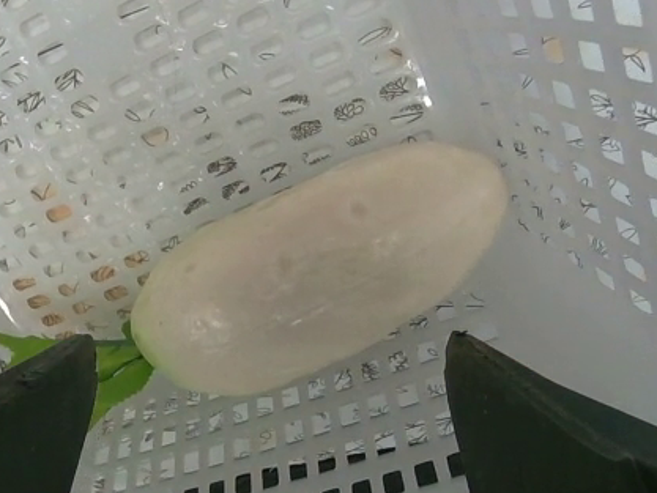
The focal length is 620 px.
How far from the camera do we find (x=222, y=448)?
221 mm

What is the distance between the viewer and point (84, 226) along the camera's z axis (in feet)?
0.729

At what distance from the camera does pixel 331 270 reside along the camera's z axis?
0.178 meters

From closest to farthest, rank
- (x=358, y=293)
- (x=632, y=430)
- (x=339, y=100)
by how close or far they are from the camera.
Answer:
(x=632, y=430) < (x=358, y=293) < (x=339, y=100)

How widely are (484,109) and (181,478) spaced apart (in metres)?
0.162

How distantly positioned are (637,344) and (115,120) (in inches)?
6.66

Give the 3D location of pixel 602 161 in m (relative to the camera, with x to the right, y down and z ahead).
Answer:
(0.060, -0.019, 0.142)

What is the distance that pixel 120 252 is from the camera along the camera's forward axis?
0.227m

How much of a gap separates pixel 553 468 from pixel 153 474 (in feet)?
0.560

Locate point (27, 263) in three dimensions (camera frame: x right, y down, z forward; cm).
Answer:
(-11.6, 0.7, 22.9)

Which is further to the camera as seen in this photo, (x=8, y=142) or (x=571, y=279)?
(x=8, y=142)

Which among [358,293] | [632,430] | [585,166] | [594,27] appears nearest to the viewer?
[632,430]

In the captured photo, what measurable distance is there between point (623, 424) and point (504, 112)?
105mm

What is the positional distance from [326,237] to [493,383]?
71 mm

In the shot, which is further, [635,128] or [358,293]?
[358,293]

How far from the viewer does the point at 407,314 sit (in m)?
0.189

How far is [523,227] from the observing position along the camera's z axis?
0.200m

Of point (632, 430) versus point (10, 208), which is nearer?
point (632, 430)

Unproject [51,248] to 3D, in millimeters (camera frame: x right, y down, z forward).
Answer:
(-105, 0, 227)

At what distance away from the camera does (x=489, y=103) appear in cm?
18.5

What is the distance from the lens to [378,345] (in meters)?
0.223

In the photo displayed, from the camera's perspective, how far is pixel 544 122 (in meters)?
0.160

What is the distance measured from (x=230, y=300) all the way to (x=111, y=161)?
0.072 metres
